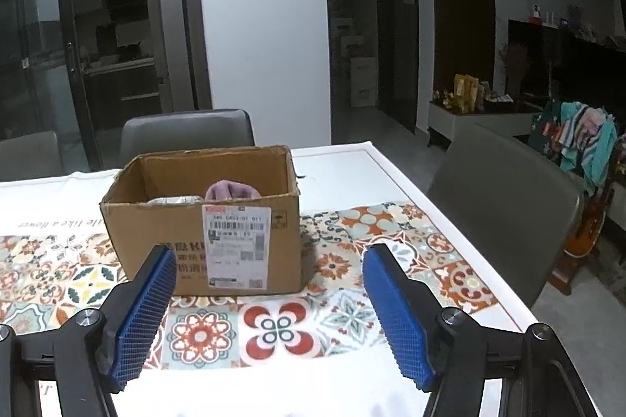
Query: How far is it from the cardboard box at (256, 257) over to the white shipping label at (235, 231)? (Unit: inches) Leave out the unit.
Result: 1.8
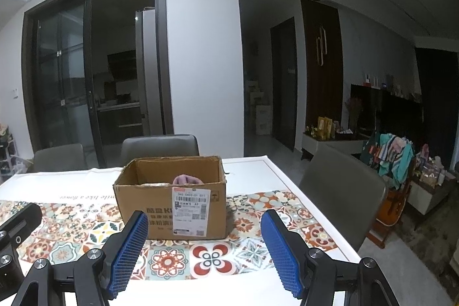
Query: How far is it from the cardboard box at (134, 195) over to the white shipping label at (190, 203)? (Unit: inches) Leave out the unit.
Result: 4.5
